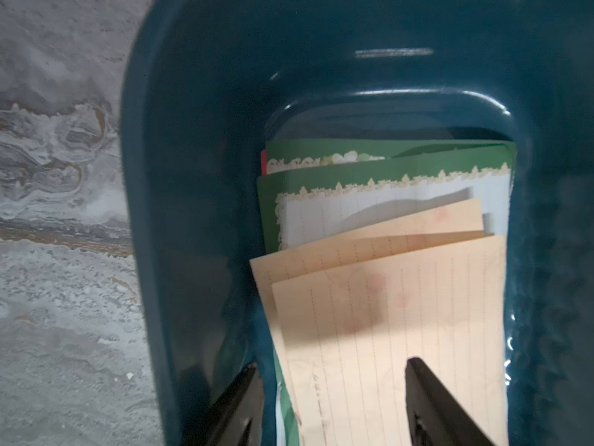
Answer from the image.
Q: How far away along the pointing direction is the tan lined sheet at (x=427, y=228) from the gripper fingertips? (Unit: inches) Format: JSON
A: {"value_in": 1.4}
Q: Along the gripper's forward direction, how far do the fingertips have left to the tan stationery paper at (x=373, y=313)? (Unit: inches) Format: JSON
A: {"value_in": 0.8}
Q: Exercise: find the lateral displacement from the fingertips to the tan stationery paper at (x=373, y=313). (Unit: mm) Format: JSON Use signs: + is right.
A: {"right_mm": 18}
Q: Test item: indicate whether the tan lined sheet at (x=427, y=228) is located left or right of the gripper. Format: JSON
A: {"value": "right"}
